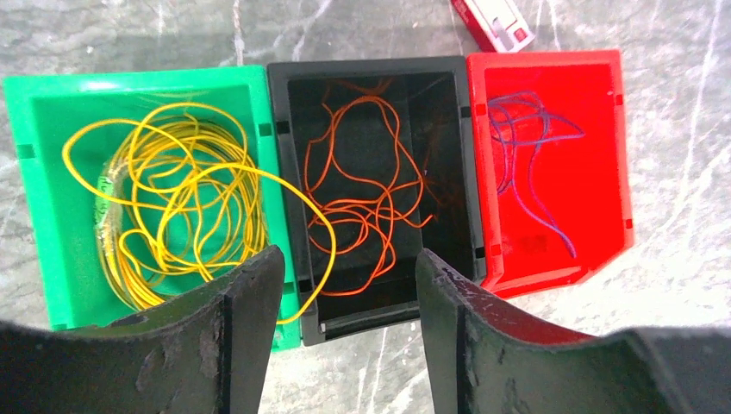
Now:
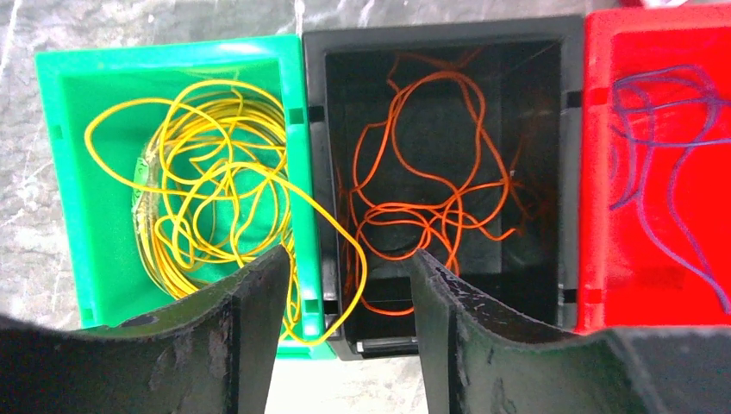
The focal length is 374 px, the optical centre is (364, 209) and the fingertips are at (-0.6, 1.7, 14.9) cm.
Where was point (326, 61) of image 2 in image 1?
[287, 86]
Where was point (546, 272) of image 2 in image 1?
[461, 245]
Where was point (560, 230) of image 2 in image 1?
[468, 212]
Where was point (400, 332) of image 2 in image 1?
[355, 310]
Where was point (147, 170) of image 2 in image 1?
[112, 187]
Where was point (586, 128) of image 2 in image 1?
[476, 131]
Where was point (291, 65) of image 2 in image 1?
[258, 89]
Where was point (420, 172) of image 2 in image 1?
[355, 178]
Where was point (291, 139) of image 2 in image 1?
[262, 148]
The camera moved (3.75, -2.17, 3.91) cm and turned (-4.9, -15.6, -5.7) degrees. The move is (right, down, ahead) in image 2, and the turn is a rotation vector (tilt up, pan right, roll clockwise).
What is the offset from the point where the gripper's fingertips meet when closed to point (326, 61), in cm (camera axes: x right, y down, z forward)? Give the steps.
In image 1: (287, 86)
Lens distortion: small
With the camera's turn undone = (287, 86) rotated by (4.9, 15.6, 5.7) degrees = (403, 49)
Shift in x = 403 - 326 = 77 px
Pixels from centre = 403 - 364 = 39 px
Depth = (focal length * move right - pixels from centre * move ahead) / shift = (374 * 3.75 - 39 * 3.91) / 77 = (1402.5 - 152.49) / 77 = 1250.01 / 77 = 16.2 cm
Right of the camera = (x - centre x) * depth / focal length = (326 - 364) * 16.2 / 374 = -1.6 cm
Down from the camera = (y - centre y) * depth / focal length = (61 - 209) * 16.2 / 374 = -6.4 cm
Offset = (right, down, depth) - fingertips = (-1.6, -6.4, 16.2) - (-0.6, 1.7, 14.9) = (-1.0, -8.1, 1.3) cm
Would closing now pinch that exact spot? no
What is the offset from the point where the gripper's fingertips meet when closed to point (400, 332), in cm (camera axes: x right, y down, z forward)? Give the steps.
In image 1: (355, 310)
Lens distortion: small
With the camera's turn undone = (355, 310) rotated by (4.9, 15.6, 5.7) degrees = (449, 282)
Shift in y = 282 - 332 = -50 px
Pixels from centre = 282 - 209 = 73 px
Depth = (focal length * move down - pixels from centre * move ahead) / shift = (374 * (-2.17) - 73 * 3.91) / (-50) = (-811.58 - 285.43) / (-50) = -1097.01 / (-50) = 21.9 cm
Right of the camera = (x - centre x) * depth / focal length = (400 - 364) * 21.9 / 374 = 2.1 cm
Down from the camera = (y - centre y) * depth / focal length = (332 - 209) * 21.9 / 374 = 7.2 cm
Offset = (right, down, depth) - fingertips = (2.1, 7.2, 21.9) - (-0.6, 1.7, 14.9) = (2.7, 5.5, 7.0) cm
Would closing now pinch that exact spot? no
